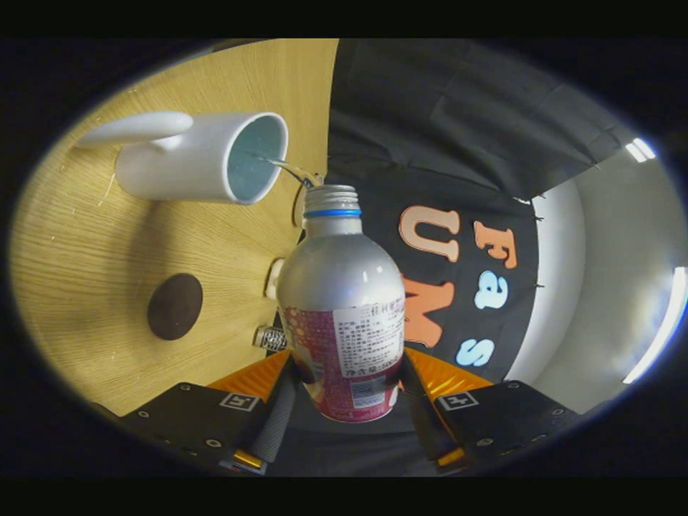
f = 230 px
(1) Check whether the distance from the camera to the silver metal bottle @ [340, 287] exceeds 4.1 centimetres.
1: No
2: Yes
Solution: 2
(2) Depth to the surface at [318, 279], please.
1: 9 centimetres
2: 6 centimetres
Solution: 1
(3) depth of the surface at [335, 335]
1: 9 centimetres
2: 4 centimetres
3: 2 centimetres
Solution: 1
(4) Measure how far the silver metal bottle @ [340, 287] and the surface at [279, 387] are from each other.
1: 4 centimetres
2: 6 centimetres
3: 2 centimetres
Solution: 2
